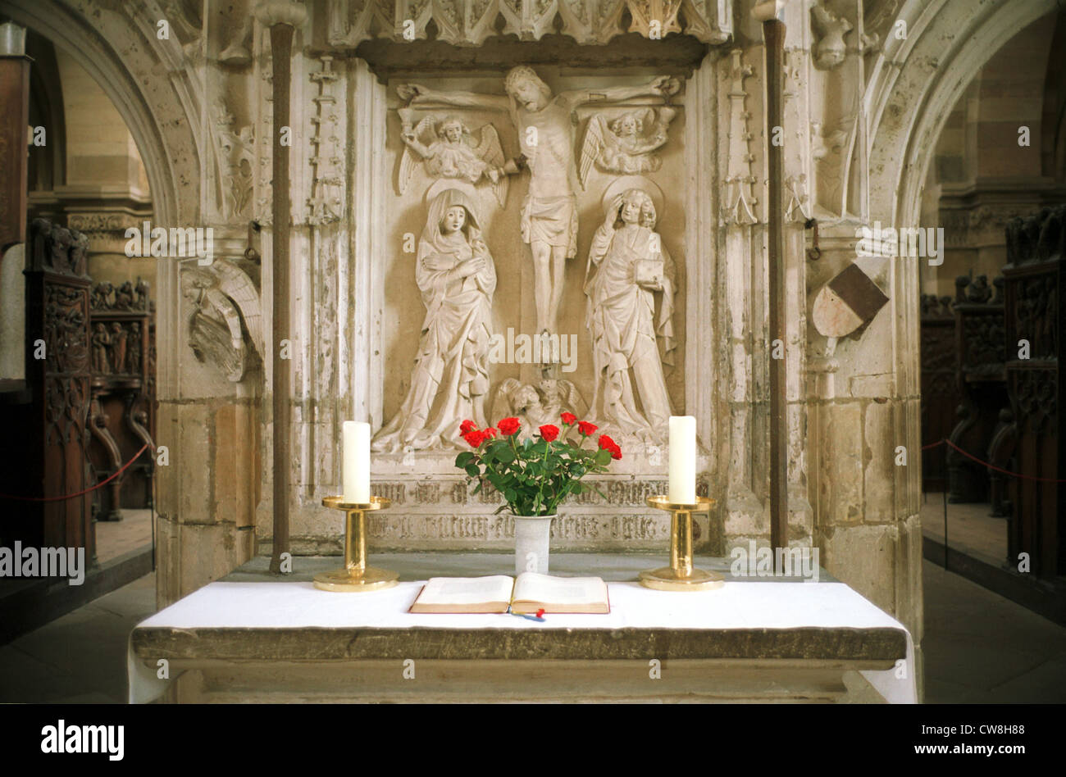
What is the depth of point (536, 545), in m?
3.500
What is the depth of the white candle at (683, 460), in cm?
335.5
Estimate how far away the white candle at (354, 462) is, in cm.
333.0
